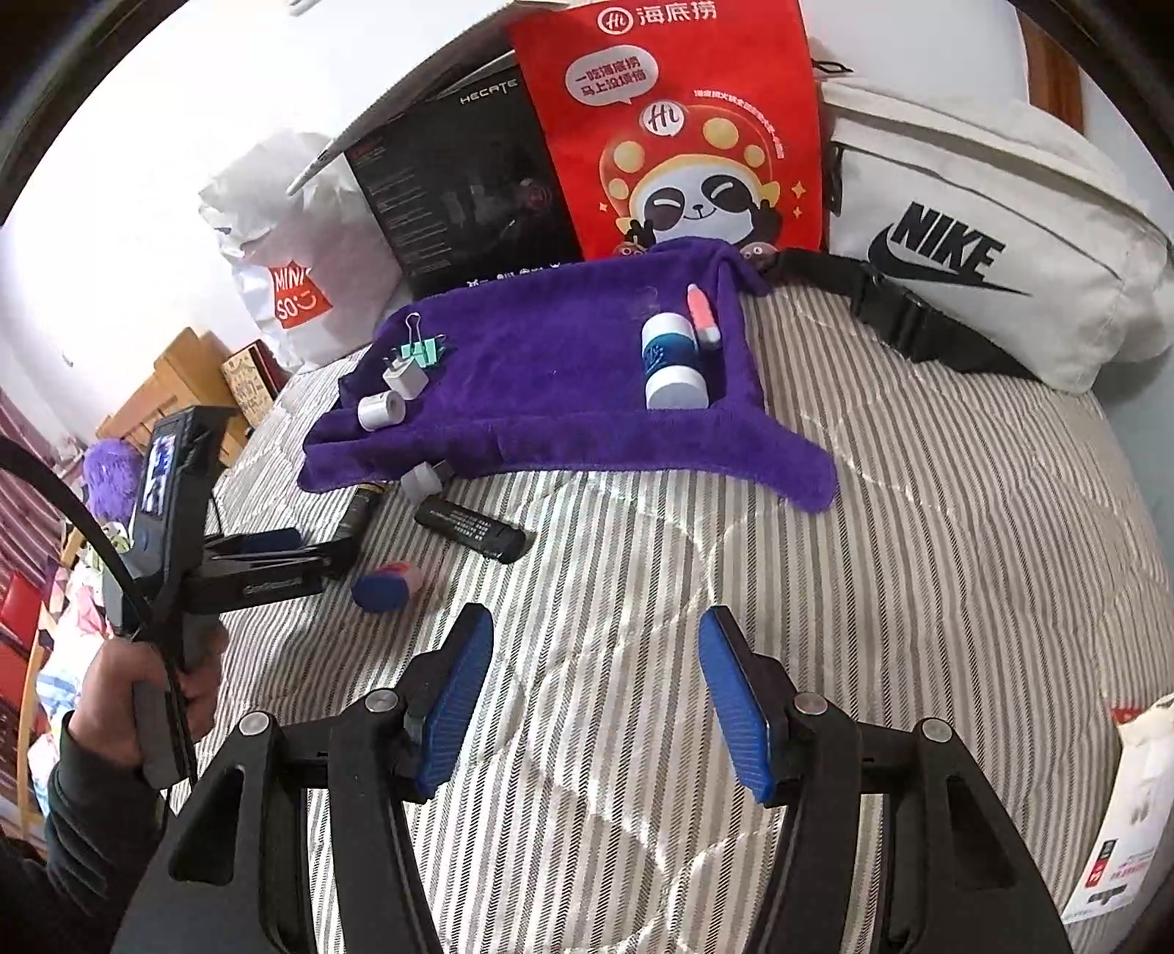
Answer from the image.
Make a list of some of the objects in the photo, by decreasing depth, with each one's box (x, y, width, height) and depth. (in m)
green binder clip: [399, 312, 48, 56], 0.379 m
white plastic bag: [200, 131, 201, 240], 0.355 m
black box: [346, 66, 236, 231], 0.348 m
purple towel: [299, 239, 537, 272], 0.334 m
pink pen: [686, 284, 35, 65], 0.293 m
white plastic cap: [646, 365, 64, 45], 0.239 m
blue and pink eraser: [351, 562, 72, 51], 0.230 m

